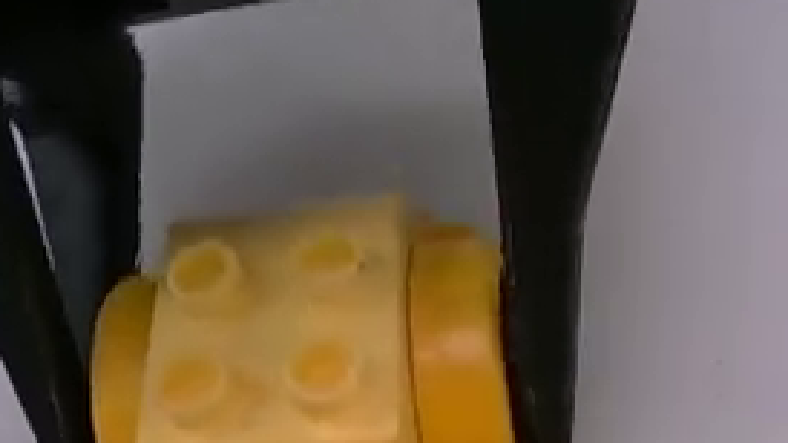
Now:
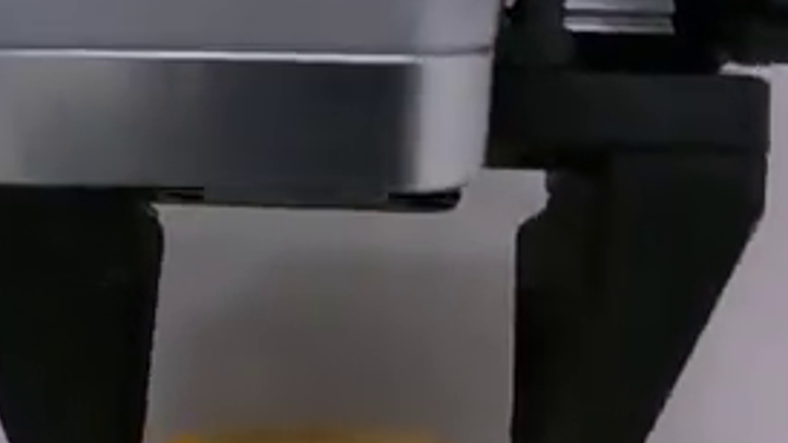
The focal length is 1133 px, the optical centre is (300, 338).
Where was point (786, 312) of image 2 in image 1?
out of view
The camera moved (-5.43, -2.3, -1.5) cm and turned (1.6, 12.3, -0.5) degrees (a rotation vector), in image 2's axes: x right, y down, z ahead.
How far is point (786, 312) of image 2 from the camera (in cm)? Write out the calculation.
Match in image 1: out of view, so can't triangulate
Depth ≈ 22.1 cm
